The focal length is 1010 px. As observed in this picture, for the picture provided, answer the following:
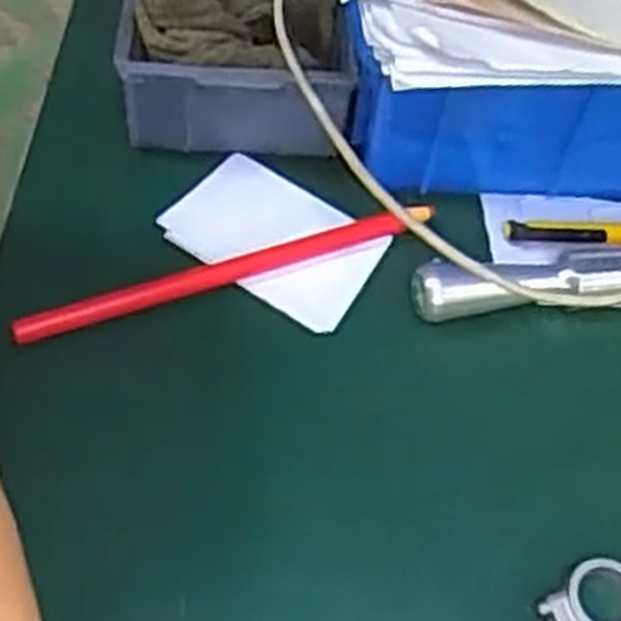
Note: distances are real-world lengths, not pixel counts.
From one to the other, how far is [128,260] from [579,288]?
6.97 inches

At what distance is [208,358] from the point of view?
382mm

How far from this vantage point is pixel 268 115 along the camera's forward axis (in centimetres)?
40.6

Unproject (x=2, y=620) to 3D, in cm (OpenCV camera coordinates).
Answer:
(-6.9, 6.9, 23.7)

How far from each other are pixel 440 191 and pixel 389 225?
36 mm

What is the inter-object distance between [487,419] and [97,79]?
228mm

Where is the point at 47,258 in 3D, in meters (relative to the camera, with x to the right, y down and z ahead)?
(-0.100, -0.020, 0.387)

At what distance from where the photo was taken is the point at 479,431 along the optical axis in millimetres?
373

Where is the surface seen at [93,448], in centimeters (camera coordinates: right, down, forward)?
(-7.5, 4.7, 36.0)

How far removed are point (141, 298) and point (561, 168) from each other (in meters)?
0.181

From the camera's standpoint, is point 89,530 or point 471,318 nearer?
point 89,530

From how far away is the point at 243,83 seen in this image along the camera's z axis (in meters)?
0.388

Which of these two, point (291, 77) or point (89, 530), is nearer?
point (89, 530)

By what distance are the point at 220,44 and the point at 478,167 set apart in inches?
4.62

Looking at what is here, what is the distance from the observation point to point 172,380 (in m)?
0.376

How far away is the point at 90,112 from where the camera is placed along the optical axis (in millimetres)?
437

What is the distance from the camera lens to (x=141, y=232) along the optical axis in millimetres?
407

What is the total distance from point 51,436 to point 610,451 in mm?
199

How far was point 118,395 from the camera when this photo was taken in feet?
1.217

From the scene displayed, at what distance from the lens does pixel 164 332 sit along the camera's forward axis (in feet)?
1.267

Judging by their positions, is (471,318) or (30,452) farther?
(471,318)
